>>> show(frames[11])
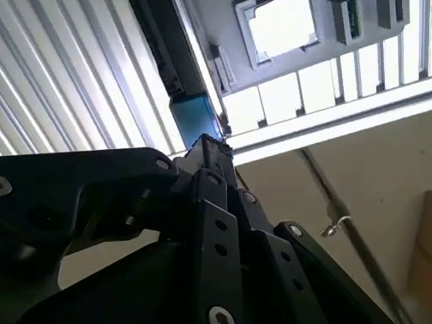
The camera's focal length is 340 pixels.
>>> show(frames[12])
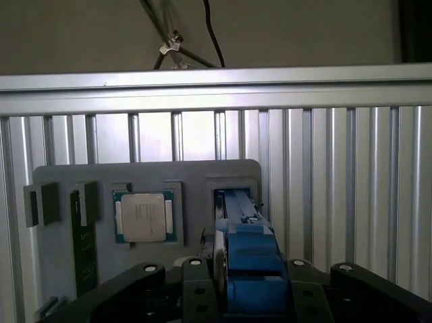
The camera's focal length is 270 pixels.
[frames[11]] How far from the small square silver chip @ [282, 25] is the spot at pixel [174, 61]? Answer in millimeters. That's roughly 156 millimetres.
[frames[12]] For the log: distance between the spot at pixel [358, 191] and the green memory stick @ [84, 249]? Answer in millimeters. I get 253 millimetres.
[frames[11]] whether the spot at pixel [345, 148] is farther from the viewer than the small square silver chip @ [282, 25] Yep.
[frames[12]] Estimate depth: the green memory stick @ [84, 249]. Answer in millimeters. Roughly 227 millimetres.
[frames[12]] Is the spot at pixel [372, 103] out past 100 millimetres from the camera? Yep.
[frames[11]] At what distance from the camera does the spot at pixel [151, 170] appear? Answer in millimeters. Looks like 99 millimetres.
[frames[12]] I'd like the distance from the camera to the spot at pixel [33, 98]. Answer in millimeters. About 242 millimetres.
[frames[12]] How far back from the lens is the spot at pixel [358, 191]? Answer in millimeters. About 246 millimetres.
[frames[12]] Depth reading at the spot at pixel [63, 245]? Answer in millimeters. About 240 millimetres from the camera.
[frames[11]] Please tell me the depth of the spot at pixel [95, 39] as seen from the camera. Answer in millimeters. Estimated at 302 millimetres.
